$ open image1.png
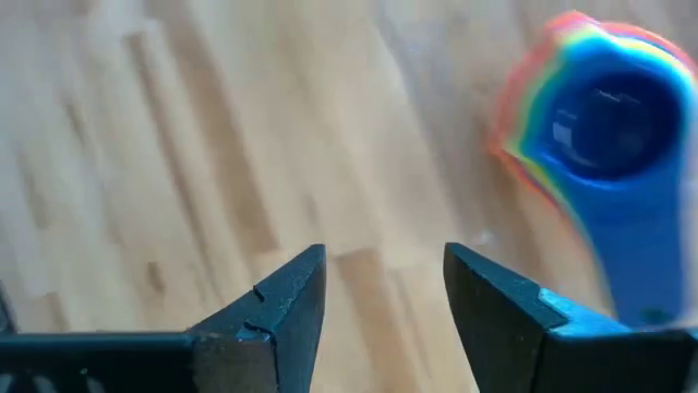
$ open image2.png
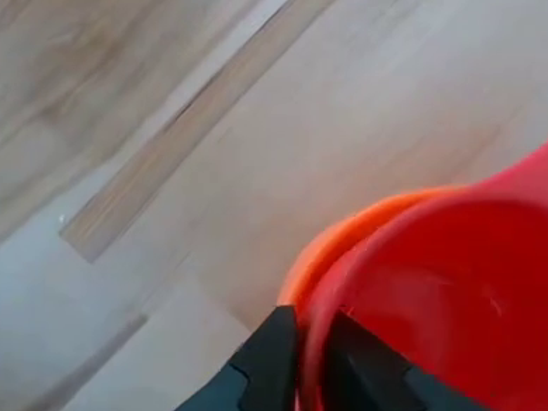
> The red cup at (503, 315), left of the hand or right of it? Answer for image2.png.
Right
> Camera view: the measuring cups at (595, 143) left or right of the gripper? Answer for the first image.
Right
